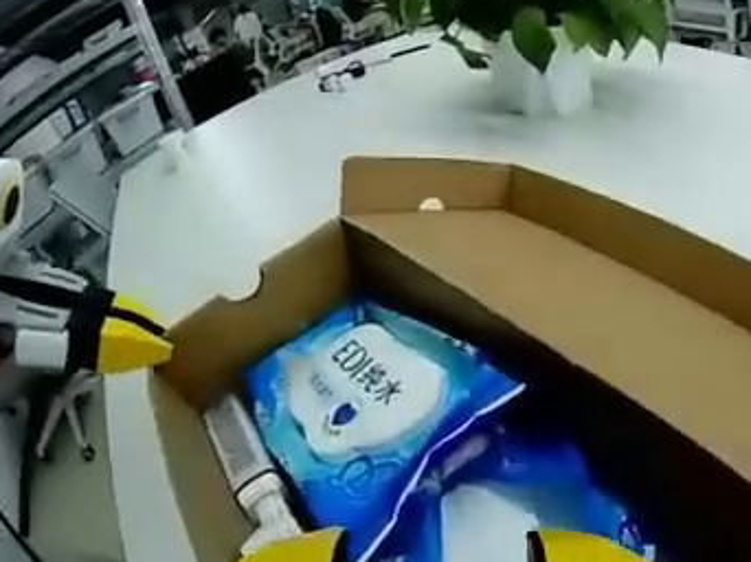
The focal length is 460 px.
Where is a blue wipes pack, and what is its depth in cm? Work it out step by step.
Pixel: (374, 387)
Endpoints: (294, 482), (432, 328)
Span in pixels = √((432 − 294)² + (482 − 328)²) = 207 px
Real span ≈ 10.2 cm
Depth = focal length × real span / span in pixels = 460 × 10.2 / 207 = 22.7 cm
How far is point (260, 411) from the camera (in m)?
0.272
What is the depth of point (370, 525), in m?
0.162
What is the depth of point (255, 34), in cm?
479.2
